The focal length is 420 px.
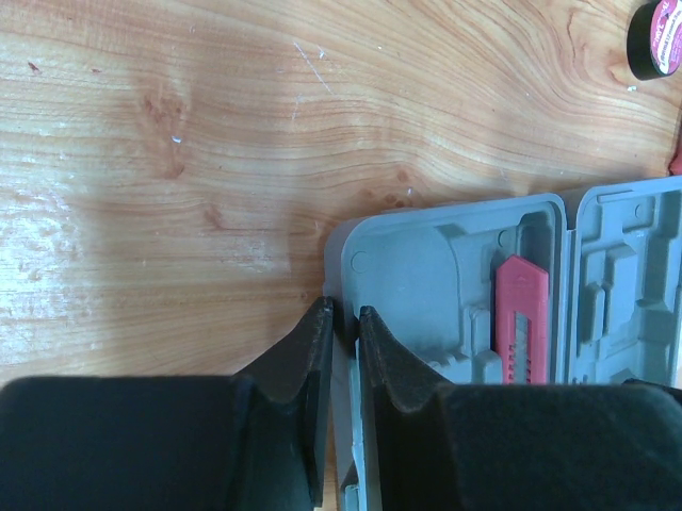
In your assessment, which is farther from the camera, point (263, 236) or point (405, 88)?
point (405, 88)

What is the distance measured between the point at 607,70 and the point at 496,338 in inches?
6.54

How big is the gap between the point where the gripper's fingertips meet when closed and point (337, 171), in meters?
0.052

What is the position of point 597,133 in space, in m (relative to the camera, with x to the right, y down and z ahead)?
(0.143, -0.072, 0.236)

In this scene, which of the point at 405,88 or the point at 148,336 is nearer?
the point at 148,336

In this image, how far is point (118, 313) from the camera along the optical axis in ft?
0.415

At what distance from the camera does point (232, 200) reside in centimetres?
13.9

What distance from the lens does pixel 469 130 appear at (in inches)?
7.35

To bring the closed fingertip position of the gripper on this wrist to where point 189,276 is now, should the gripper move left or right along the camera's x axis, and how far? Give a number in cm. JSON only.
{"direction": "left", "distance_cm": 5.1}

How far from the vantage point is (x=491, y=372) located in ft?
0.638

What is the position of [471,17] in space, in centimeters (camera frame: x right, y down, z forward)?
(5.3, -10.4, 17.7)

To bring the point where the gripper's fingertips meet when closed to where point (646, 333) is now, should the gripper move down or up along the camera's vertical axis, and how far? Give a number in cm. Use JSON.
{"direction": "down", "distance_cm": 3.2}

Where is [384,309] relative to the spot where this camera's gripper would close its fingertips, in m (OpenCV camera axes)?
(0.016, 0.002, 0.022)

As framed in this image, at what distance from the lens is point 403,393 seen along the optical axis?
0.072 meters

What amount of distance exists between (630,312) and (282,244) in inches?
8.53

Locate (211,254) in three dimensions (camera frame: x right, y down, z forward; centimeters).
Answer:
(-4.5, -0.1, 13.8)

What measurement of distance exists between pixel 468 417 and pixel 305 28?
14.5 cm

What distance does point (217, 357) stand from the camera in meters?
0.144

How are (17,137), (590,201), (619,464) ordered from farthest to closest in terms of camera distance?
(590,201), (17,137), (619,464)

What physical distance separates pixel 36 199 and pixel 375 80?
118 millimetres

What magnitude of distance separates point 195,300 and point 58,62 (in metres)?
0.077

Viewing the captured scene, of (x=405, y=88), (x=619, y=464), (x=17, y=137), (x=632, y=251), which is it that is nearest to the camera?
(x=619, y=464)

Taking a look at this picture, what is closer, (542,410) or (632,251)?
(542,410)

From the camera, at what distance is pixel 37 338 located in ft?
0.384

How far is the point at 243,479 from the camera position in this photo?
41 mm

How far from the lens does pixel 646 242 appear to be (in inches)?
10.19
